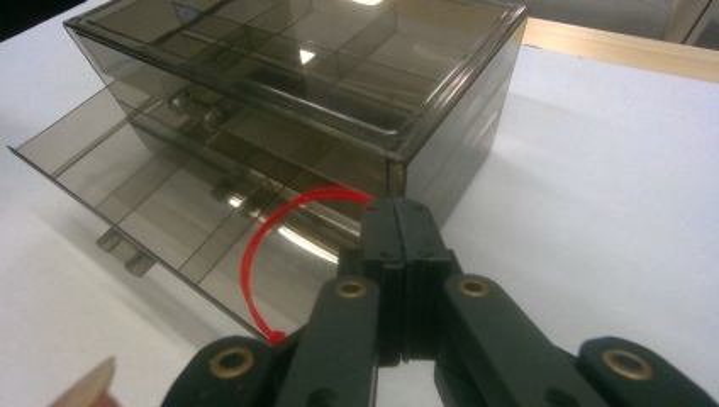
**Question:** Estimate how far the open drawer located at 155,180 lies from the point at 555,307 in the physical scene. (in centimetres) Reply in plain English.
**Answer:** ~27.5 cm

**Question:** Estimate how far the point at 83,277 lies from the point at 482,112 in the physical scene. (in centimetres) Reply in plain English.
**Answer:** ~25.7 cm

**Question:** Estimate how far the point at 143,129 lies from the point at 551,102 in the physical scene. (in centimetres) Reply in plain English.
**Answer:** ~31.2 cm

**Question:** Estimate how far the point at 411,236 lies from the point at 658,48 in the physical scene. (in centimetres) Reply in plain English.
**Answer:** ~43.6 cm

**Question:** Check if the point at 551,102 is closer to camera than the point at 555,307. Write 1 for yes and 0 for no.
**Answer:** 0

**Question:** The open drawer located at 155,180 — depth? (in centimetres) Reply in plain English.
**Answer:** Maybe 27.0 cm.

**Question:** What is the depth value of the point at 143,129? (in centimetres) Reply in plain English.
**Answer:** 25.9 cm.

